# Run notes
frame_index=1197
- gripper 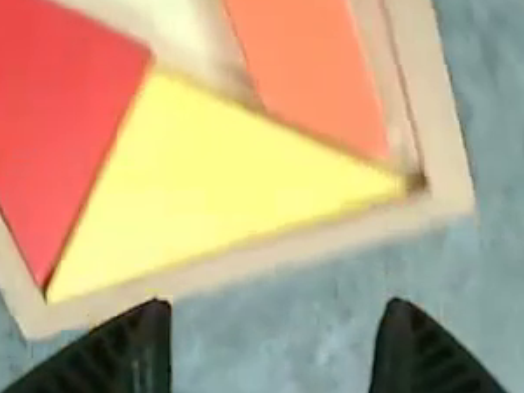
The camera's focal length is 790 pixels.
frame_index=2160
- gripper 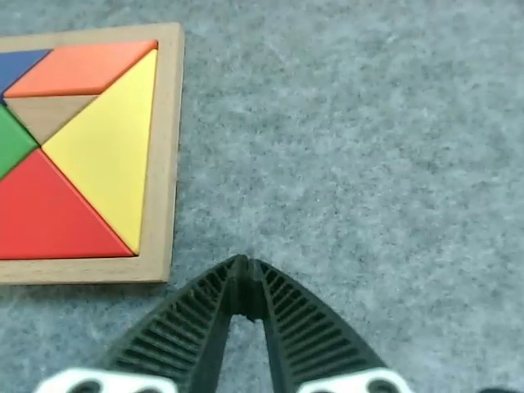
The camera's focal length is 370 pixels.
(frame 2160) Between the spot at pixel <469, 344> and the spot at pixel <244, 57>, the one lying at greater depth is the spot at pixel <244, 57>.
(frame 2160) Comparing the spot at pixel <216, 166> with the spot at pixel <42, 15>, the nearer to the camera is the spot at pixel <216, 166>.
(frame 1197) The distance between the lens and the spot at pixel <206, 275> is 20 cm.
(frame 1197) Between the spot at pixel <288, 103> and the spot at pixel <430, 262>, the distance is 6 cm.
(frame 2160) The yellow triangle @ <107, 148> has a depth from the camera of 16 cm.
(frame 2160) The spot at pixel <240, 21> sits 18 cm from the camera.
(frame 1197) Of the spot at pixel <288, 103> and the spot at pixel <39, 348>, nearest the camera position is the spot at pixel <288, 103>.
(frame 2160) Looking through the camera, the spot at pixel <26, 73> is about 18 cm away.
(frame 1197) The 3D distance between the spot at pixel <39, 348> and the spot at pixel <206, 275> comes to 6 cm.
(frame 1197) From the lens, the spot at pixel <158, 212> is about 19 cm away.
